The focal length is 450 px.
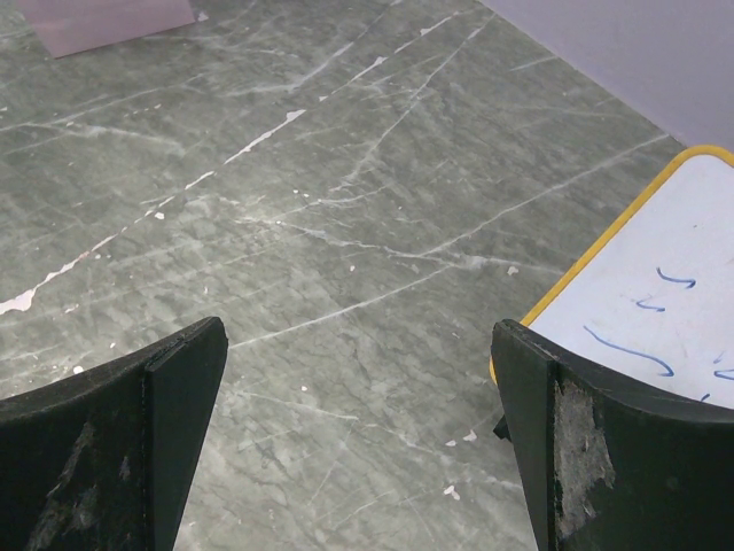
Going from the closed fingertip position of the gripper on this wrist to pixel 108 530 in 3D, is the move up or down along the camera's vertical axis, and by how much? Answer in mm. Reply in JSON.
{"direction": "down", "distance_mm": 31}

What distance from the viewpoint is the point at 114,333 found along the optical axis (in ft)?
1.159

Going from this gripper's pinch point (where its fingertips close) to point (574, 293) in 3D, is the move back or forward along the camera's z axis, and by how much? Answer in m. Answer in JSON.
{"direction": "forward", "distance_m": 0.158}

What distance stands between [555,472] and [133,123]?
476 mm

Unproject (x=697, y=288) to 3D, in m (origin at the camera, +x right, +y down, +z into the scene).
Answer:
(0.207, 0.011, 0.287)

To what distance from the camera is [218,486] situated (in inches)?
12.40

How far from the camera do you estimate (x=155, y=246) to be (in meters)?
0.386

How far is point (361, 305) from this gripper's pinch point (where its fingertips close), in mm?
227

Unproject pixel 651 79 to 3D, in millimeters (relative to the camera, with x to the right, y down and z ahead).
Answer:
(289, -201, 466)

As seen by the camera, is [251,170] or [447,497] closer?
[447,497]

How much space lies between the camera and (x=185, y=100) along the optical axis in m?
0.453

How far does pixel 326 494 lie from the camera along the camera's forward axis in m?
0.317

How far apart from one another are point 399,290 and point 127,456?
1.000 ft

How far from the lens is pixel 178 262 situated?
38.1 centimetres

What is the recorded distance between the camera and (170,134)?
1.425 feet

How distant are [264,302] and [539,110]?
34.8cm

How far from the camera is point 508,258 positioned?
403 millimetres

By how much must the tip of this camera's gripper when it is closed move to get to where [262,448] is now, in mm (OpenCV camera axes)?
(-80, 111, 177)

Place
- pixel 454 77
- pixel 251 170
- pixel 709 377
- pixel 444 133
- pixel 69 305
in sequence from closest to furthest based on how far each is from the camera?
pixel 709 377, pixel 69 305, pixel 251 170, pixel 444 133, pixel 454 77

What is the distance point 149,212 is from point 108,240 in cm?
4.1

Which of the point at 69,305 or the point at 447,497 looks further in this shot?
the point at 69,305

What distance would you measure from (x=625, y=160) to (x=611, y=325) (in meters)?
0.238

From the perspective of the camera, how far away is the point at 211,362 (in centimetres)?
13.4

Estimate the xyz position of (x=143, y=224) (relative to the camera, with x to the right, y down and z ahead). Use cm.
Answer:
(-20.4, -4.2, 39.4)

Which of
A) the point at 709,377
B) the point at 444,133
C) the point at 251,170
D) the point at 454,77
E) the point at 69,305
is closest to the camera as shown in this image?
the point at 709,377

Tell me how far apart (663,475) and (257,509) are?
0.307 m

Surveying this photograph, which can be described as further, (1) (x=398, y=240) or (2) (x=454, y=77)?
(2) (x=454, y=77)
